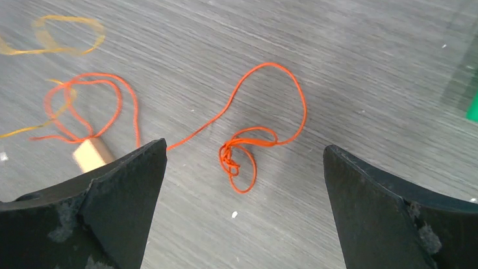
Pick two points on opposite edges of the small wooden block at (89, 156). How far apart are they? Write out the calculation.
Physical size ≈ 3.0 cm
Edge pixels: (78, 164), (105, 146)
Size in pixels = sqrt((105 - 78)^2 + (164 - 146)^2) = 32 px
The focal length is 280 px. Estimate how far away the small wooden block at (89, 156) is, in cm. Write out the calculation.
Distance from the camera = focal length * physical size / size in pixels = 280 * 3.0 / 32 = 26.2 cm
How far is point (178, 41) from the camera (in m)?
0.255
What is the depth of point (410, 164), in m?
0.201
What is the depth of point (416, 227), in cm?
6.8
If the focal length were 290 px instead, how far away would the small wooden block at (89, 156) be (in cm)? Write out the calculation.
Distance from the camera = focal length * physical size / size in pixels = 290 * 3.0 / 32 = 27.2 cm
